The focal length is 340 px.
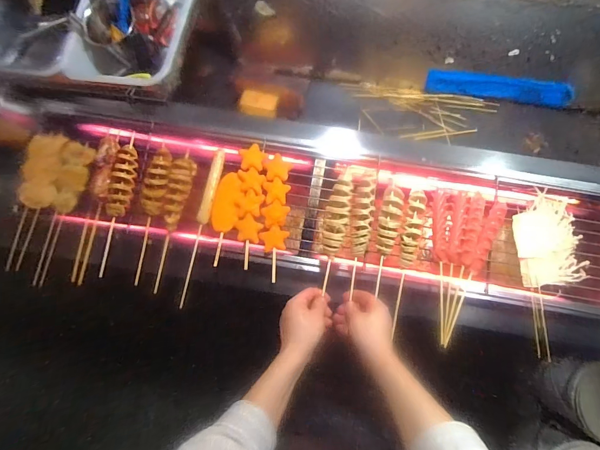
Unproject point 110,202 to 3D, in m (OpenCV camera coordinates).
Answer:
(-0.372, -0.046, 0.692)

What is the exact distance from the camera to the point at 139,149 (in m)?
0.717

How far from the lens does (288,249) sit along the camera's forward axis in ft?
2.188

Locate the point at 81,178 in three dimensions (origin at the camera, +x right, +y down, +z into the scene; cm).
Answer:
(-44.1, -9.5, 71.4)

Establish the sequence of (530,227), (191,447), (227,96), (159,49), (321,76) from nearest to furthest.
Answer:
1. (191,447)
2. (530,227)
3. (159,49)
4. (321,76)
5. (227,96)

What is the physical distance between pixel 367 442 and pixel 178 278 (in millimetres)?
440

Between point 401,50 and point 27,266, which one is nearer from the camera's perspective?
point 27,266

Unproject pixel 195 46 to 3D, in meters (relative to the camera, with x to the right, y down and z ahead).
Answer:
(-0.281, -0.482, 0.937)

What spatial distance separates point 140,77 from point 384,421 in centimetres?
78.0

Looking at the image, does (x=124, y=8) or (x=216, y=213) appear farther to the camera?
(x=124, y=8)

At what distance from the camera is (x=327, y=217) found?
66.9 centimetres

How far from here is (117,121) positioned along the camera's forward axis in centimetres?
75.9

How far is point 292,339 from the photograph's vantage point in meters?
0.534

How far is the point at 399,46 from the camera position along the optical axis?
0.812 metres

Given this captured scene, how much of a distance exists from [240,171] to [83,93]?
1.178ft

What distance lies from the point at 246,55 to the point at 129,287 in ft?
2.183

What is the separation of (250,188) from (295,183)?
0.090m

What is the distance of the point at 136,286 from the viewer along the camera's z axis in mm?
686

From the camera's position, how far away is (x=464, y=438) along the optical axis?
380 mm

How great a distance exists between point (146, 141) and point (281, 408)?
0.563 meters

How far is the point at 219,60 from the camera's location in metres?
0.966

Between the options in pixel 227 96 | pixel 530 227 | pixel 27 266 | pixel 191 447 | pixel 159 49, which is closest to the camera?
pixel 191 447

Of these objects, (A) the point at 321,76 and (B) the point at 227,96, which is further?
(B) the point at 227,96
